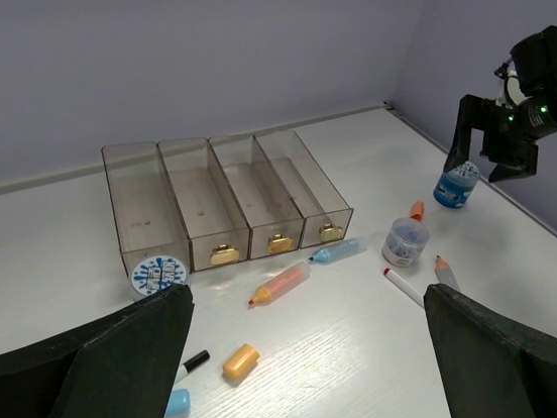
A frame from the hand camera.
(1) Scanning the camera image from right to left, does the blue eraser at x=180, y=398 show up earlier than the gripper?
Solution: No.
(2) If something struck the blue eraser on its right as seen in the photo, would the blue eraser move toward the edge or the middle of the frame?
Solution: The edge.
